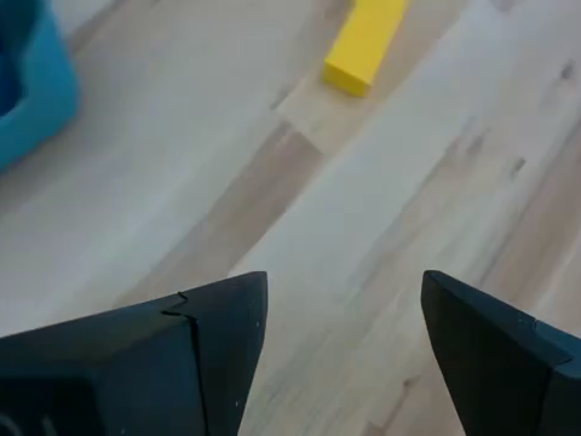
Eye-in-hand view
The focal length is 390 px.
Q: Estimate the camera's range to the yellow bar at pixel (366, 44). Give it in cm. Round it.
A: 20 cm
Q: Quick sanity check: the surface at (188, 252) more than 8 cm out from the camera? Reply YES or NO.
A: YES
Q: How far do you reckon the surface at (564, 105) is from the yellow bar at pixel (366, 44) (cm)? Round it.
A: 13 cm
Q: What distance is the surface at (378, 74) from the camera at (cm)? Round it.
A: 21 cm
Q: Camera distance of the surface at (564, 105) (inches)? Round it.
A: 9 in
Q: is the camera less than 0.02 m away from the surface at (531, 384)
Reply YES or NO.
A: NO
